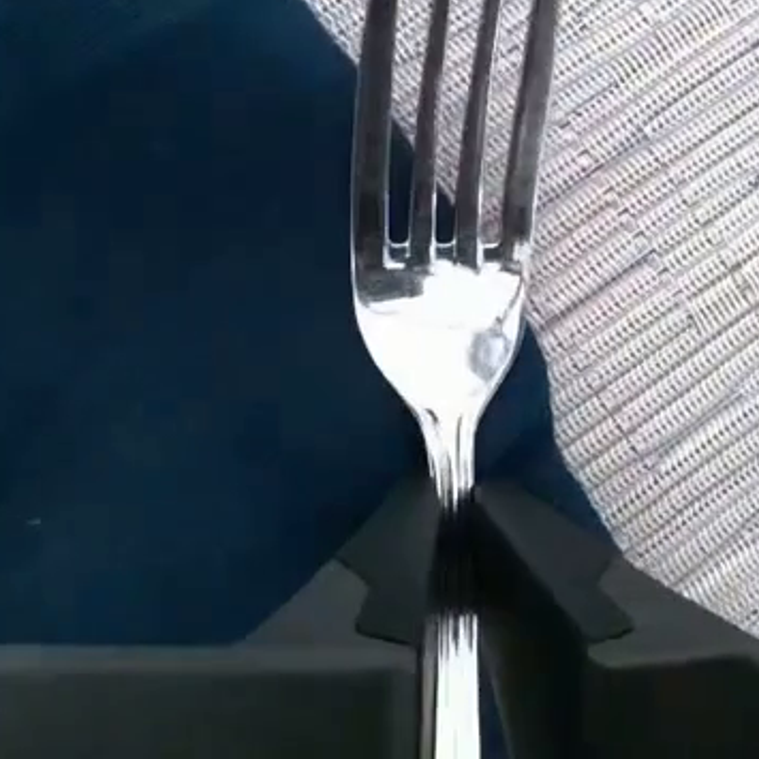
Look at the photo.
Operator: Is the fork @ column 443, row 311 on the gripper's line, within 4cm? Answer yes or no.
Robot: Yes.
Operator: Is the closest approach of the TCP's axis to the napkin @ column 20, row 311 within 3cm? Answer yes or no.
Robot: No.
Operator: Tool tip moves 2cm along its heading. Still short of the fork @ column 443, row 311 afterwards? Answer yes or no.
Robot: No.
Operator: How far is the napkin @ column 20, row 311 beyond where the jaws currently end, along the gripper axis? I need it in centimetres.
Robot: Approximately 0.6cm.
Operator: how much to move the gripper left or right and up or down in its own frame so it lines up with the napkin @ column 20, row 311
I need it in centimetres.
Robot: 6.6cm to the left; 3.0cm up.
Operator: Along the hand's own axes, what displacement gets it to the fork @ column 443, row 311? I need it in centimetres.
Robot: 0.2cm to the left; 2.8cm up; 1.0cm forward.
